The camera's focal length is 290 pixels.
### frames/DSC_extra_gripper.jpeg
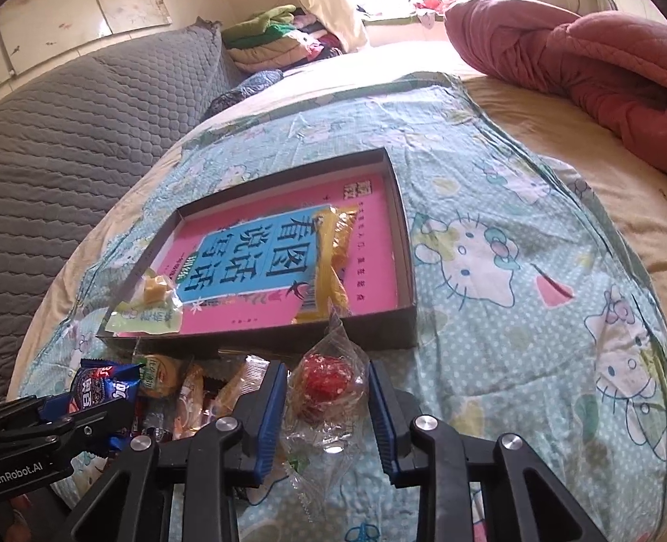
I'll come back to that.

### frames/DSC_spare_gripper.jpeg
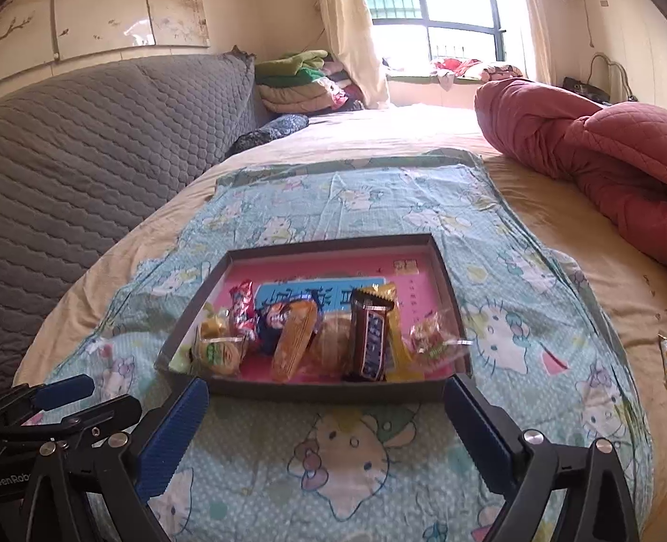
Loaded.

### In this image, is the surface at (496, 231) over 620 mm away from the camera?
Nope.

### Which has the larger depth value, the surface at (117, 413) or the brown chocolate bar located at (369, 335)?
The brown chocolate bar located at (369, 335), it's more distant.

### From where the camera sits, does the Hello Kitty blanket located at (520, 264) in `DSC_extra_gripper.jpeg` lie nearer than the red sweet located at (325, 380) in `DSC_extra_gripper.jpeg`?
Nope.

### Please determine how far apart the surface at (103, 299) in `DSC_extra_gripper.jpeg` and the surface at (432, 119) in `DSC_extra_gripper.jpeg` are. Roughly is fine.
roughly 587 mm

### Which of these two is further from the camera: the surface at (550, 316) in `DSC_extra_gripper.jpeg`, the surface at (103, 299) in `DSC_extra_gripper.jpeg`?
The surface at (103, 299) in `DSC_extra_gripper.jpeg`, I'd say.

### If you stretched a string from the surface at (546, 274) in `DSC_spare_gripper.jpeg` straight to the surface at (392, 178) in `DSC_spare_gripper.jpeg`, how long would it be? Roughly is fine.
I get 406 mm.

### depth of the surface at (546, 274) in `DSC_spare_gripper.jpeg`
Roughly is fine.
Around 320 mm.

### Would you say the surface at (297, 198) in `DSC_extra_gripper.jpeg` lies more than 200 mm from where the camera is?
Yep.

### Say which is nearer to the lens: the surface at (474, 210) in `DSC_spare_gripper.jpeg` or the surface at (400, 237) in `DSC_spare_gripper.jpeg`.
The surface at (400, 237) in `DSC_spare_gripper.jpeg`, I think.

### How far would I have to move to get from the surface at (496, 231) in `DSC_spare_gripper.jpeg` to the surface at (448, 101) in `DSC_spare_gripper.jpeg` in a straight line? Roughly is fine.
2640 mm

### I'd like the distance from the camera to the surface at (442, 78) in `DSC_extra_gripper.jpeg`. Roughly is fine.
546 mm or so.

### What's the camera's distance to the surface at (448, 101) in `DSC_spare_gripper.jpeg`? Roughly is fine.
Close to 2335 mm.

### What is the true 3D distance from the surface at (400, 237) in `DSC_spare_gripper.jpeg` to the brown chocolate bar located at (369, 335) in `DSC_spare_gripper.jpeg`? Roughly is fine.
The distance is about 192 mm.

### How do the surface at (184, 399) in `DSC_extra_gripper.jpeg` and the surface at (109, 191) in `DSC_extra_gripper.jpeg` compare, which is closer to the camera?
The surface at (184, 399) in `DSC_extra_gripper.jpeg` is closer.

